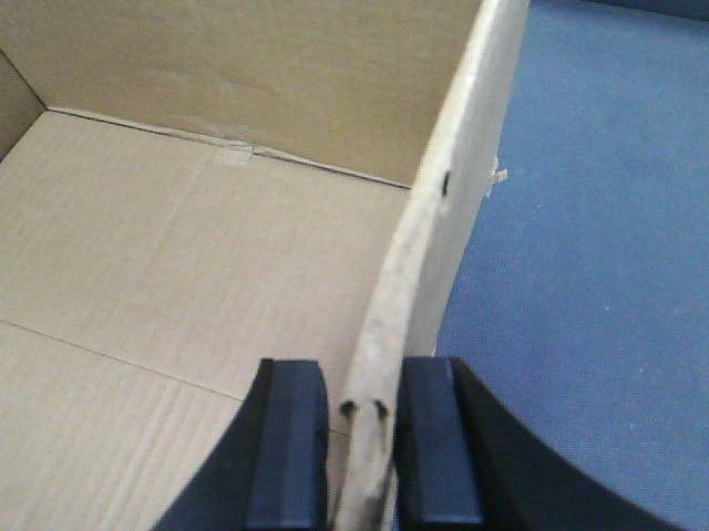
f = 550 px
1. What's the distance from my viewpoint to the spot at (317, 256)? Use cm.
roughly 32.0 cm
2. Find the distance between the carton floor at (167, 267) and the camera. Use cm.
roughly 32.2 cm
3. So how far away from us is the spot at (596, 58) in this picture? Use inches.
roughly 27.6 in
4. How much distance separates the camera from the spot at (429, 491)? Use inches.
roughly 3.0 in
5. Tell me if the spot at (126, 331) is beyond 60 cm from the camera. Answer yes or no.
no
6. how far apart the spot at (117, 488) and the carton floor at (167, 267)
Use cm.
roughly 11.9 cm
